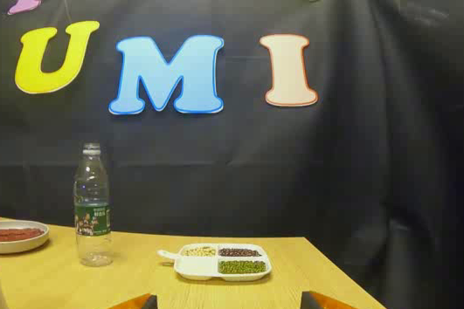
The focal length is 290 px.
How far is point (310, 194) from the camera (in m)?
0.812
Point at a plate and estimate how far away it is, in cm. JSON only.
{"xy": [196, 267], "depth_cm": 41.5}
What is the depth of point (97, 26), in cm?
72.6
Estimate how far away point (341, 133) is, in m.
0.804
